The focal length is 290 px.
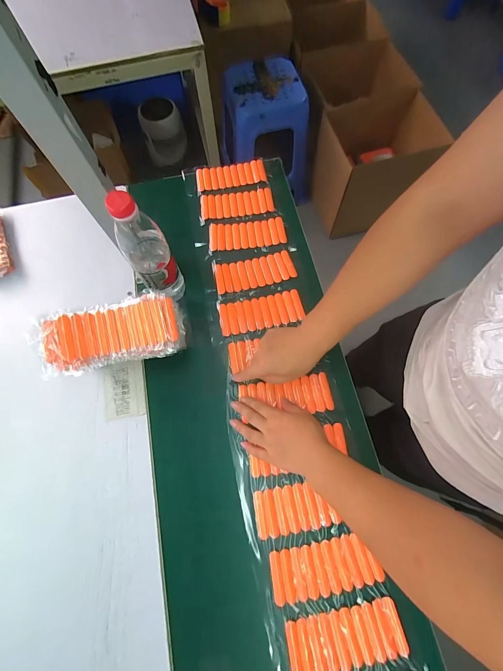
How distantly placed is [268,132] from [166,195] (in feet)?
2.605

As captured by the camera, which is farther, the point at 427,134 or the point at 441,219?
the point at 427,134

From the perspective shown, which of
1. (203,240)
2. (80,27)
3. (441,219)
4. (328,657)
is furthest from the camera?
(80,27)

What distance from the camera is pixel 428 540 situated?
23.9cm

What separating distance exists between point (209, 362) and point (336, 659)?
17.64 inches

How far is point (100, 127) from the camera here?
1256 millimetres

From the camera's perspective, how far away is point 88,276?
66.9 cm

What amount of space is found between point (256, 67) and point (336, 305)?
130.4 centimetres

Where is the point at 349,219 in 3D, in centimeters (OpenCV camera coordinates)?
(42.5, -50.7, 124.4)

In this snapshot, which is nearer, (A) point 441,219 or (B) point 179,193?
(A) point 441,219

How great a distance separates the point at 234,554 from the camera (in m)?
0.439

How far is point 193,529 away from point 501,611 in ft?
1.248

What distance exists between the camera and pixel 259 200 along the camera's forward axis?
2.024 ft

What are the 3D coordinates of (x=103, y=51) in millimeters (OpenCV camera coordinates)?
(-643, -1231, 1236)

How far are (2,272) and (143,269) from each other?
0.996ft

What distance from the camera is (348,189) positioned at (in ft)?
3.497

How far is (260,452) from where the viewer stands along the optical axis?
42.4 centimetres

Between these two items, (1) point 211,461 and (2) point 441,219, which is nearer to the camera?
(2) point 441,219

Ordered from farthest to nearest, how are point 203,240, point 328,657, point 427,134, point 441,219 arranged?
point 427,134
point 203,240
point 328,657
point 441,219

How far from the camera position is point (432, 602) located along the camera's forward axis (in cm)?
22.2

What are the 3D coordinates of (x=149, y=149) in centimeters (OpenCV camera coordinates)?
(-56.7, -103.5, 159.4)

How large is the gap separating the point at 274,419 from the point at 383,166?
1054 mm

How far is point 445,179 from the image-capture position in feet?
0.837
